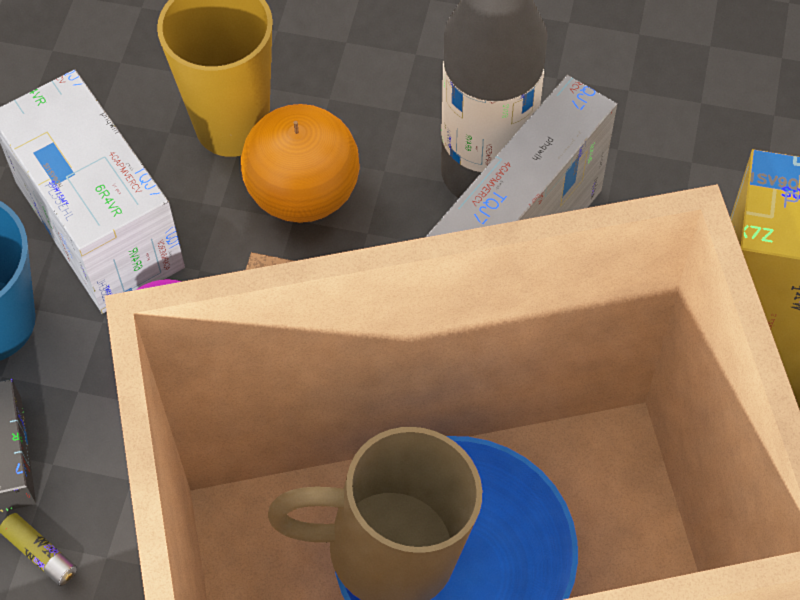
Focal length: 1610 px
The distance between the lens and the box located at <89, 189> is 954 mm.
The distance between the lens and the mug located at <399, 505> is 889 mm.
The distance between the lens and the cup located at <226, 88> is 982 mm.
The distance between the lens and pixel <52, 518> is 938 mm.
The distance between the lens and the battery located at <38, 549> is 914 mm.
